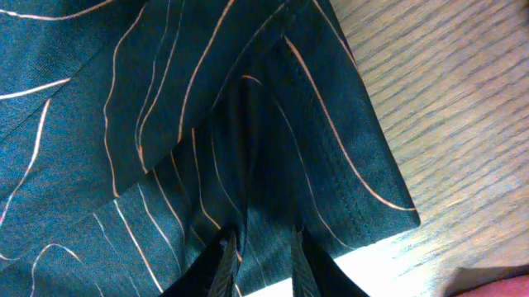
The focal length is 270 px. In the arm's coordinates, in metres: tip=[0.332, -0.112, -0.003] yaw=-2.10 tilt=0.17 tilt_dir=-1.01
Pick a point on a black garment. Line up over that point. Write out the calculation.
Black garment: at (190, 127)
Spot straight below the gripper: (260, 233)
Gap right in the picture ~ -0.024 m
Gap up in the picture ~ 0.041 m
Picture right, in the arm's axes = (cos(yaw), sin(yaw)) = (cos(-2.10), sin(-2.10)) = (-0.505, -0.863)
Picture up, in the arm's axes = (-sin(yaw), cos(yaw)) = (0.863, -0.505)
Move = gap right * picture right + gap up * picture up = -0.024 * (-0.505, -0.863) + 0.041 * (0.863, -0.505) = (0.048, 0.000) m
Goal = tip + move = (0.332, -0.112) + (0.048, 0.000) = (0.380, -0.112) m
Length of the move = sqrt(0.048**2 + 0.000**2) = 0.048 m
Lined up already (within 0.02 m)? 0.048 >= 0.02, so no
